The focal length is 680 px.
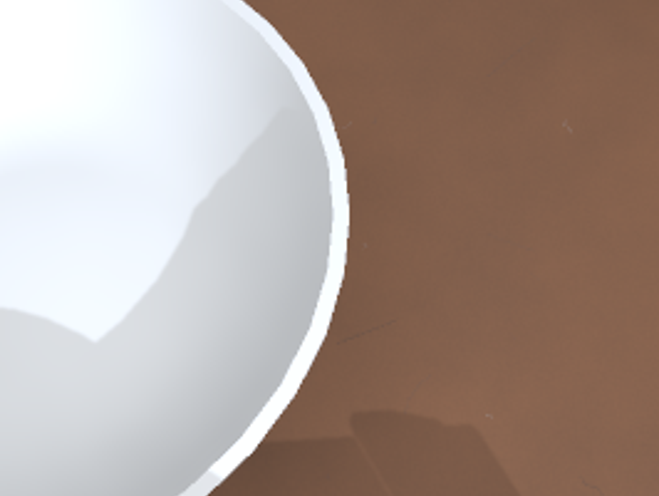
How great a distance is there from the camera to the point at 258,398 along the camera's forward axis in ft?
0.392

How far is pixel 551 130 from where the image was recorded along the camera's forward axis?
0.563 feet

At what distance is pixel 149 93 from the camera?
16.9cm

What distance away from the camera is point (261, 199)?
152mm

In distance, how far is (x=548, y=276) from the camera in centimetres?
15.3
